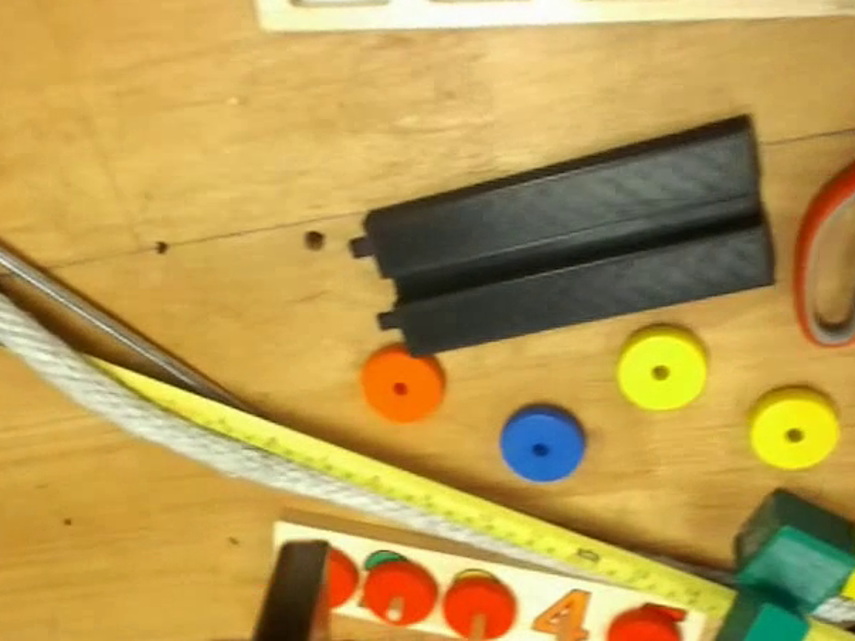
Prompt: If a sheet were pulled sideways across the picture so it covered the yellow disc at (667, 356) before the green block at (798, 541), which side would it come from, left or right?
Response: left

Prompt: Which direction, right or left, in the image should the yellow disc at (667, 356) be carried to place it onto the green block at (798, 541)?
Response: right

